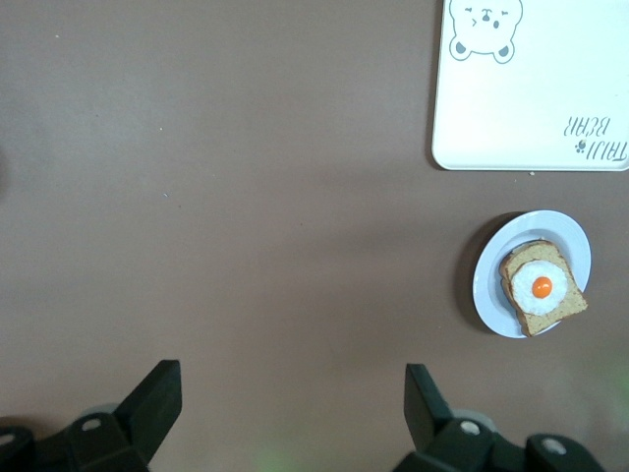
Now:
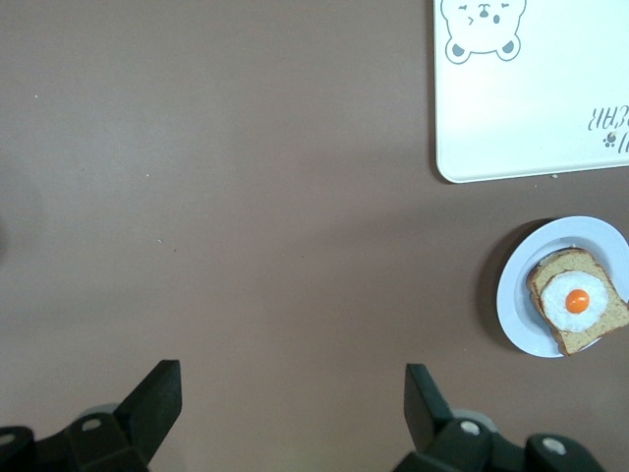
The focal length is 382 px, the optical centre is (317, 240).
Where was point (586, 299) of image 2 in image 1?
[549, 286]
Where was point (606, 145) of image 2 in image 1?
[577, 150]
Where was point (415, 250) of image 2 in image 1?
[404, 228]
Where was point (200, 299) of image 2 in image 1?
[198, 256]
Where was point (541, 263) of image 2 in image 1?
[513, 251]
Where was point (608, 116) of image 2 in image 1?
[581, 125]
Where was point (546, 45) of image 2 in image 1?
[536, 55]
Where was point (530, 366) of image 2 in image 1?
[496, 346]
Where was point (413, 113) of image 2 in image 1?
[415, 101]
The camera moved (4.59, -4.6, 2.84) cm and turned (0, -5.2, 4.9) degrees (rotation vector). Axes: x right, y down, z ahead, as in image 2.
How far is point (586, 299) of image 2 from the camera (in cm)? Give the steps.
Same point in image 1: (549, 286)
Lens distortion: small
Without the rotation = (549, 286) rotated by (0, 5.2, -4.9) degrees = (603, 266)
Shift in y = 266 − 299 = -33 px
Pixels from centre = 266 − 240 = 26 px
Depth = (focal length × move down − pixels from centre × move ahead) / shift = (382 × (-4.6) − 26 × 2.84) / (-33) = (-1757.2 − 73.84) / (-33) = -1831.04 / (-33) = 55.5 cm
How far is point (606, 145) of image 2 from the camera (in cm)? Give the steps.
Same point in image 1: (577, 150)
Lens distortion: small
Without the rotation = (577, 150) rotated by (0, 5.2, -4.9) degrees = (622, 119)
Shift in y = 119 − 145 = -26 px
Pixels from centre = 119 − 240 = -121 px
Depth = (focal length × move down − pixels from centre × move ahead) / shift = (382 × (-4.6) − (-121) × 2.84) / (-26) = (-1757.2 − (-343.64)) / (-26) = -1413.56 / (-26) = 54.4 cm
